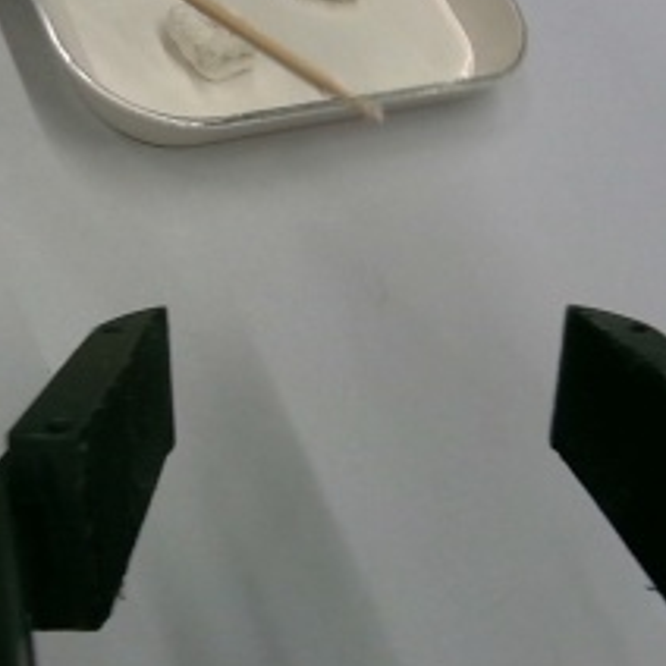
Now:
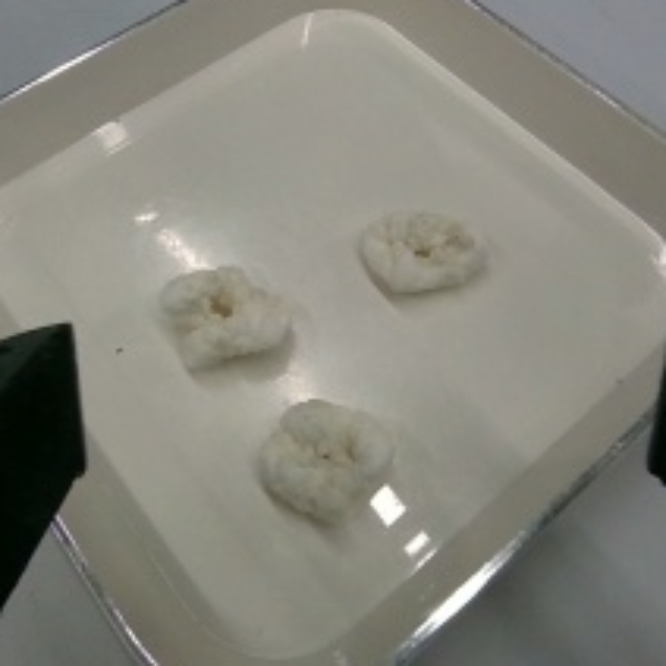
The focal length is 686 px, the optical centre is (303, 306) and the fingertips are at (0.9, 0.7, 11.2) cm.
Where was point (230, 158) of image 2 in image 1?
out of view
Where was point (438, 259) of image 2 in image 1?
out of view
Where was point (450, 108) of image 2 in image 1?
out of view
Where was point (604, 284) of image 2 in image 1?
[425, 48]
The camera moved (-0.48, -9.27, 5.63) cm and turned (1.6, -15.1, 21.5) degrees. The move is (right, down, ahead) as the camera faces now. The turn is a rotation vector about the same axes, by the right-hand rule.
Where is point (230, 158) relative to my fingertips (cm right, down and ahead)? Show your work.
Match in image 1: out of view, so can't triangulate
Depth ≈ 17.6 cm
Right of the camera = (x - centre x) * depth / focal length = (230 - 303) * 17.6 / 686 = -1.9 cm
Down from the camera = (y - centre y) * depth / focal length = (158 - 306) * 17.6 / 686 = -3.8 cm
From the fingertips = (right, down, depth) - fingertips = (-1.9, -3.8, 17.6) - (0.9, 0.7, 11.2) = (-2.8, -4.5, 6.4) cm
Between the fingers? no
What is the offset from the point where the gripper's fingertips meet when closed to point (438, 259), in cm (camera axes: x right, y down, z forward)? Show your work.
Match in image 1: out of view, so can't triangulate
Depth ≈ 15.0 cm
Right of the camera = (x - centre x) * depth / focal length = (438 - 303) * 15.0 / 686 = 3.0 cm
Down from the camera = (y - centre y) * depth / focal length = (259 - 306) * 15.0 / 686 = -1.0 cm
From the fingertips = (right, down, depth) - fingertips = (3.0, -1.0, 15.0) - (0.9, 0.7, 11.2) = (2.1, -1.7, 3.8) cm
Between the fingers? no
